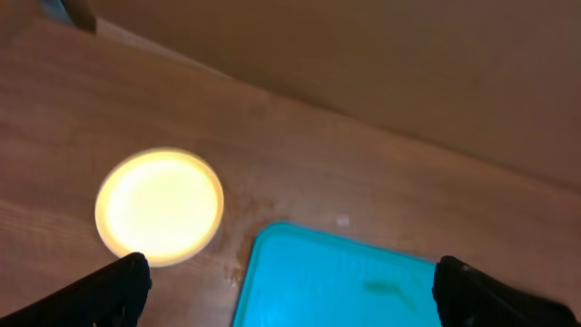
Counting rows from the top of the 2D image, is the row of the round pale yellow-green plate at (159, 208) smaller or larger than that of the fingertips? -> smaller
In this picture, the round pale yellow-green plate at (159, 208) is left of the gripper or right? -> left
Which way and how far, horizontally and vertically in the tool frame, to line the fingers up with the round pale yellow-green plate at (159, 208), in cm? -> left 21.4 / down 19.9
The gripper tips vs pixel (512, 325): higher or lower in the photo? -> higher
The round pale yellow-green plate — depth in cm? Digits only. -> 47.2
